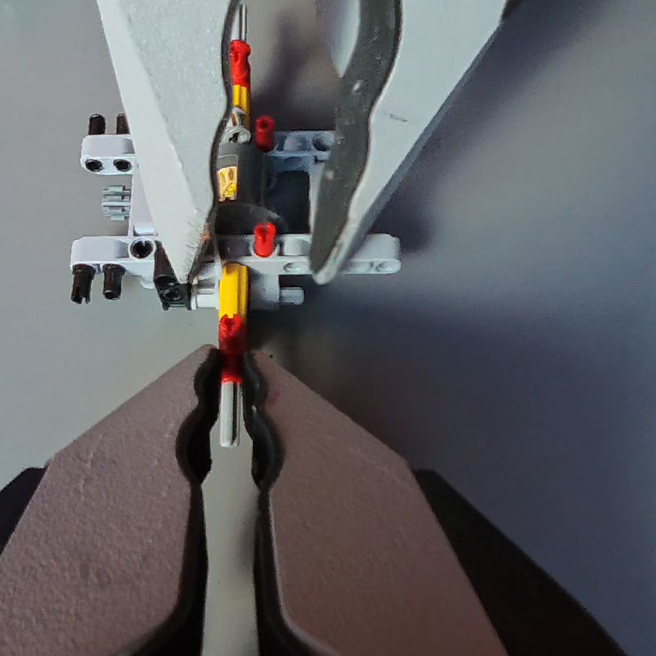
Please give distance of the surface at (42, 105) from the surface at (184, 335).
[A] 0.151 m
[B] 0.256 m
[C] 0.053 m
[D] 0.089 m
[D] 0.089 m
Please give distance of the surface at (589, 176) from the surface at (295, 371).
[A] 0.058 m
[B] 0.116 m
[B] 0.116 m
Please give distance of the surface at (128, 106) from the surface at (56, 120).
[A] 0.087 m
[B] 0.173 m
[A] 0.087 m
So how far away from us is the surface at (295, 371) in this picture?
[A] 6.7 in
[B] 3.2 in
[A] 6.7 in
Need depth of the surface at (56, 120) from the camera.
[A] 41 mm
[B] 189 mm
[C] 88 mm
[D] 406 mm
[B] 189 mm
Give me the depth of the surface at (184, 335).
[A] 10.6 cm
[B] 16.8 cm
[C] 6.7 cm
[B] 16.8 cm
